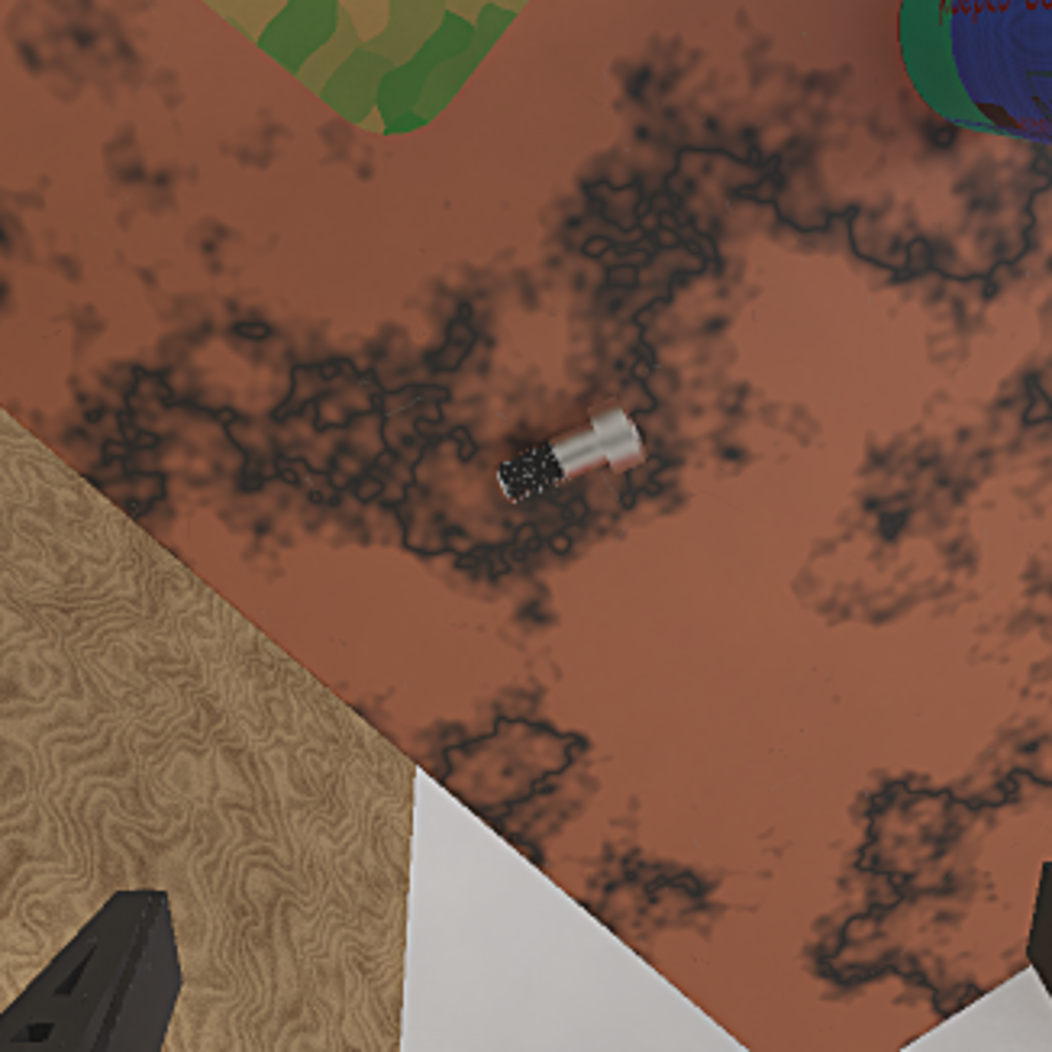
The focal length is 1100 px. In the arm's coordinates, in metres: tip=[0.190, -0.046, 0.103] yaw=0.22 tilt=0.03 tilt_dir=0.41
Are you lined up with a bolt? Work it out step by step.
Bolt: pixel (576, 453)
Where the gripper would land: (524, 439)
Gap right in the image: about 0.013 m
Gap up in the image: about 0.001 m
Image right, in the arm's axes = (cos(yaw), sin(yaw)) = (cos(0.22), sin(0.22)) = (0.976, 0.218)
Image up, in the arm's axes = (-sin(yaw), cos(yaw)) = (-0.218, 0.976)
Move = gap right * image right + gap up * image up = 0.013 * (0.976, 0.218) + 0.001 * (-0.218, 0.976) = (0.012, 0.004) m
New position = tip + move = (0.190, -0.046) + (0.012, 0.004) = (0.202, -0.042) m
Distance to move = sqrt(0.012^2 + 0.004^2) = 0.013 m
Lined up (within 0.02 m)? 0.013 < 0.02, so yes
